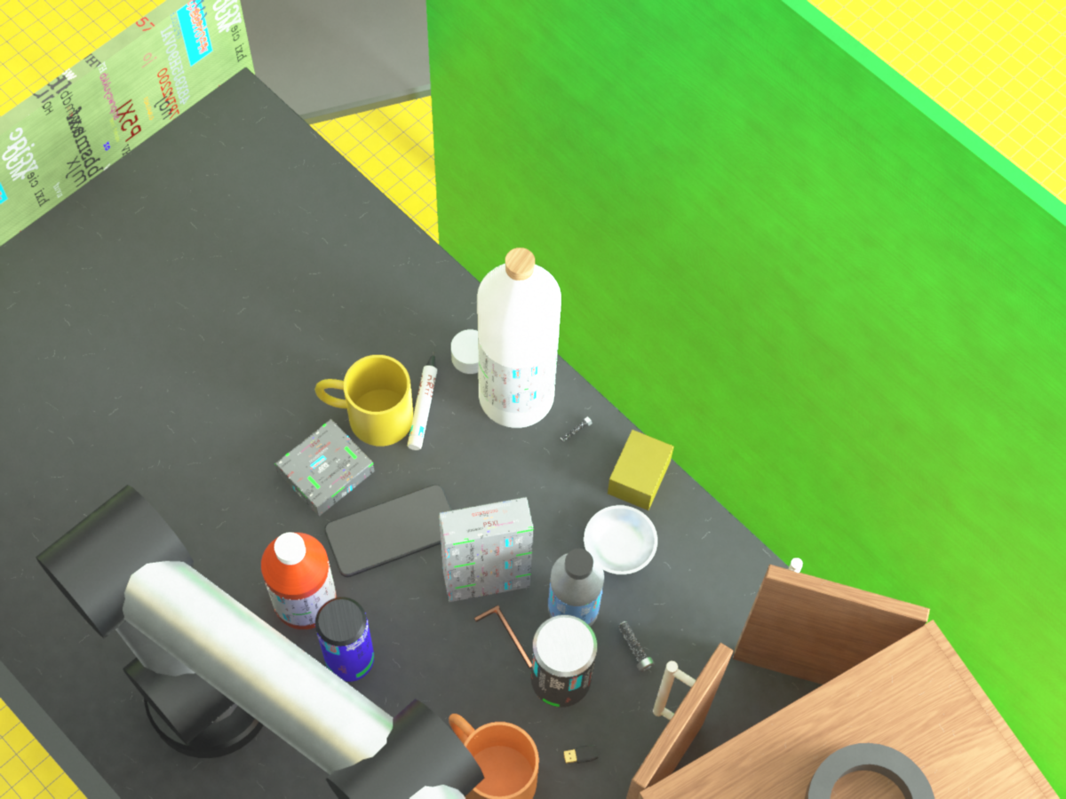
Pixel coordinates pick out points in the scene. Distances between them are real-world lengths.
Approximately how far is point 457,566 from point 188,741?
32.7 centimetres

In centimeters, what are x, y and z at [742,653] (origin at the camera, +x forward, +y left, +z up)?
(191.1, -22.6, -27.6)

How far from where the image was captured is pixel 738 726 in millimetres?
1905

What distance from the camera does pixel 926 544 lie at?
2.455 meters

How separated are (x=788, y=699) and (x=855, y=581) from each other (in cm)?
83.5

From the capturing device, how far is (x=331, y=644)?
1800mm

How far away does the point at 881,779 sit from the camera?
5.296ft

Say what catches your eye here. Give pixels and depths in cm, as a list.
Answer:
- bottle (517, 340): 185.5 cm
- mug (500, 759): 188.0 cm

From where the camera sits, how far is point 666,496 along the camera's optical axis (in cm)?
201.9

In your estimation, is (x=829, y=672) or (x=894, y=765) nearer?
(x=894, y=765)

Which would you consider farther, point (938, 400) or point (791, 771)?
point (938, 400)

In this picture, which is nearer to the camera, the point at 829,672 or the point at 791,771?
the point at 791,771

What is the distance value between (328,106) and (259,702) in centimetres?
135.9

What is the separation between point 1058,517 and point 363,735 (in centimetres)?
95.0

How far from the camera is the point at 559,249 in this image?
2.747 m

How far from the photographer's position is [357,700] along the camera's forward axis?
1.660 meters

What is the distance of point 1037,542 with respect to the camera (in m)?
2.216

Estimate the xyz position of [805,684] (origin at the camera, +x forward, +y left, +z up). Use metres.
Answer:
(1.927, -0.297, -0.312)
